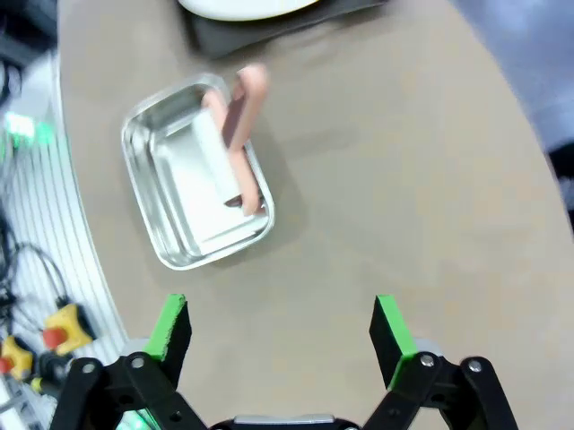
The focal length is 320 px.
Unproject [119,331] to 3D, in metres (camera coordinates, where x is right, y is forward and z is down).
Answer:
(-0.308, 0.519, 0.203)

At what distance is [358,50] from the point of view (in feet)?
1.167

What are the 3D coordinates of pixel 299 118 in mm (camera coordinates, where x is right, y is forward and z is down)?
(12, 357, -116)

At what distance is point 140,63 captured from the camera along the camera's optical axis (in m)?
0.384

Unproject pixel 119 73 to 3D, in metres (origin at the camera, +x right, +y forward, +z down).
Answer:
(-0.238, 0.386, -0.210)

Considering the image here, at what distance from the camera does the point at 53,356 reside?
0.517 metres

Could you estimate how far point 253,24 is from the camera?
0.368 meters

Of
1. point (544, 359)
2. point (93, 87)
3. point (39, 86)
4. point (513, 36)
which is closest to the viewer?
point (544, 359)

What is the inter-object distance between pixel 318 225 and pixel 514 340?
292 mm

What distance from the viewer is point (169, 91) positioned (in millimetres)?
317

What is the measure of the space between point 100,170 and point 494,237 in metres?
0.501

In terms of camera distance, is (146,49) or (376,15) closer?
(376,15)

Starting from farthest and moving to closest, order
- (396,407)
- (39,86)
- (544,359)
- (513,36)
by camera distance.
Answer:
(513,36) → (39,86) → (544,359) → (396,407)

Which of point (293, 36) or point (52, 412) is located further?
point (52, 412)

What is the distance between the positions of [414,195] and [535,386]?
1.074 feet

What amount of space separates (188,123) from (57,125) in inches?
16.65

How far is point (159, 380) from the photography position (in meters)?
0.080

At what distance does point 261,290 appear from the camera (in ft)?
1.154

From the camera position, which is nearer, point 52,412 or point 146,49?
point 146,49

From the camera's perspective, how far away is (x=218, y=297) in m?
0.355

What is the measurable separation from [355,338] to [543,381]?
0.296 metres

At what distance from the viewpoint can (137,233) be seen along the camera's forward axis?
0.369 m

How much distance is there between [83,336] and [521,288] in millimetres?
690
